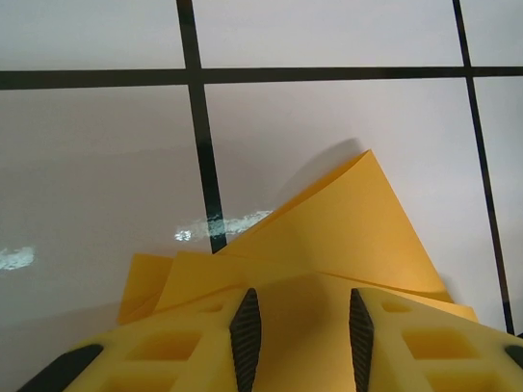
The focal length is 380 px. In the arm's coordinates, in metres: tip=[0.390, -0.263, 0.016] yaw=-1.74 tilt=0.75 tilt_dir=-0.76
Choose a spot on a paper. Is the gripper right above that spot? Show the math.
Paper: at (347, 223)
Going straight down, the gripper lands at: (296, 302)
Gap right in the picture ≈ 0.016 m
Gap up in the picture ≈ 0.019 m
Picture right, in the arm's axes = (cos(yaw), sin(yaw)) = (cos(-1.74), sin(-1.74)) = (-0.168, -0.986)
Picture up, in the arm's axes = (-sin(yaw), cos(yaw)) = (0.986, -0.168)
Move = gap right × picture right + gap up × picture up = 0.016 × (-0.168, -0.986) + 0.019 × (0.986, -0.168) = (0.016, -0.019) m
Target = tip + move = (0.390, -0.263) + (0.016, -0.019) = (0.406, -0.282) m
Distance to move = √(0.016² + (-0.019)²) = 0.025 m
Lined up (within 0.02 m)? 0.025 ≥ 0.02, so no
